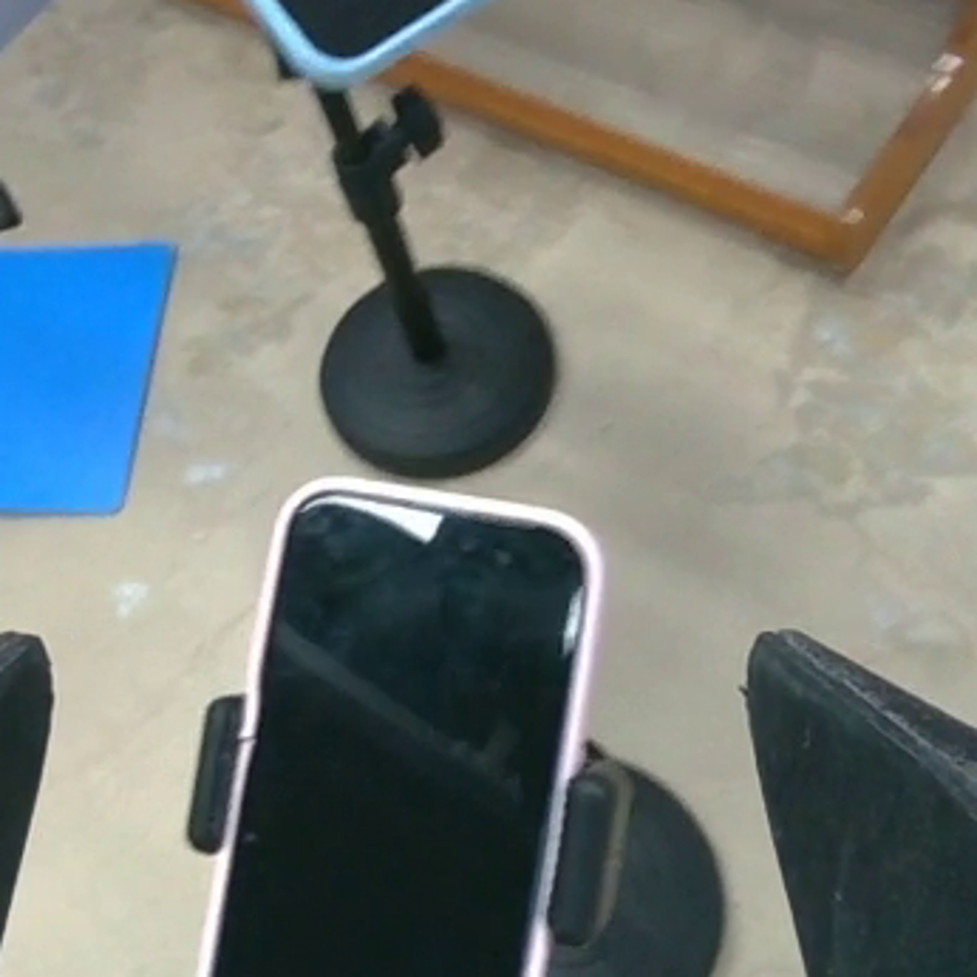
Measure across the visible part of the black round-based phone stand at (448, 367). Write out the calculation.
Physical size ≈ 10.9 cm
Endpoints: (332, 426), (542, 321)
Size in pixels = √((542 - 332)² + (426 - 321)²) = 235 px
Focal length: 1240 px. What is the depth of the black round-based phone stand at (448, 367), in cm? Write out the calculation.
Depth = focal length × physical size / size in pixels = 1240 × 10.9 / 235 = 57.5 cm
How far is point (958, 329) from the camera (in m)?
0.538
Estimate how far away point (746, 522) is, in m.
0.523
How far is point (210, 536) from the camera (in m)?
0.577
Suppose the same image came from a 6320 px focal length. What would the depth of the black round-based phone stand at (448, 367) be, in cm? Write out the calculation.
Depth = focal length × physical size / size in pixels = 6320 × 10.9 / 235 = 293.1 cm
